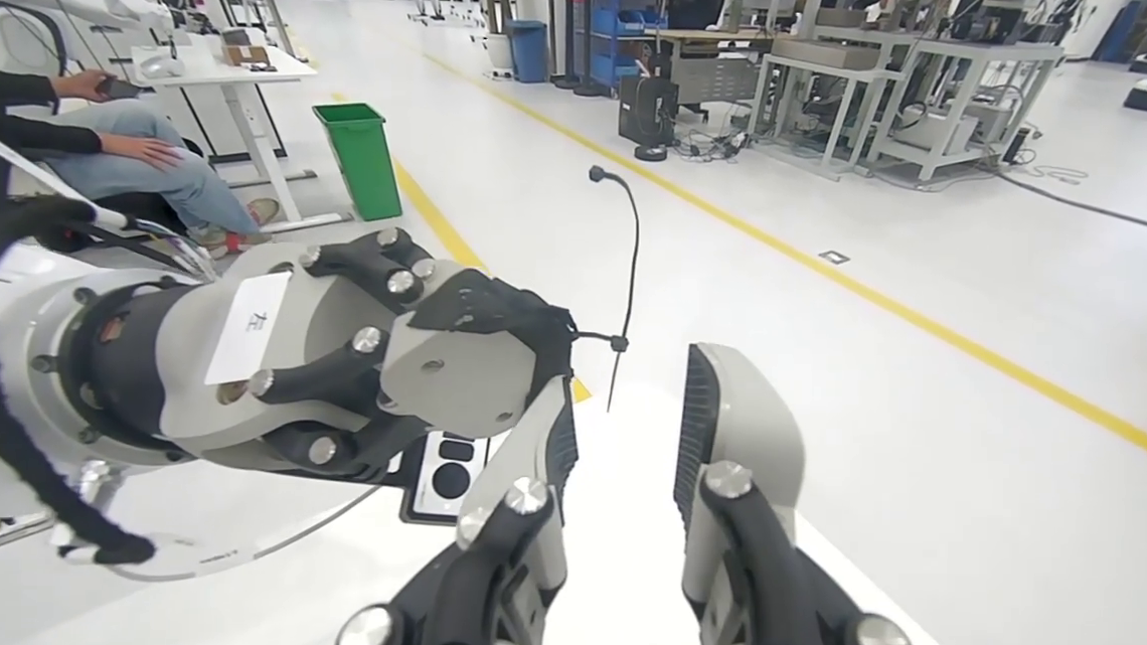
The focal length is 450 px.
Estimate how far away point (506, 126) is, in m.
3.646
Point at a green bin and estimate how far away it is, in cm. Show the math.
Pixel: (354, 130)
Endpoints: (340, 168), (387, 148)
Span in pixels = sqrt((387 - 340)^2 + (168 - 148)^2) = 51 px
Real span: about 23.1 cm
Distance from the camera = focal length * real span / span in pixels = 450 * 23.1 / 51 = 203.8 cm
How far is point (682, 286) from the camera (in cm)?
201.7
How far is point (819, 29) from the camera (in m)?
3.438
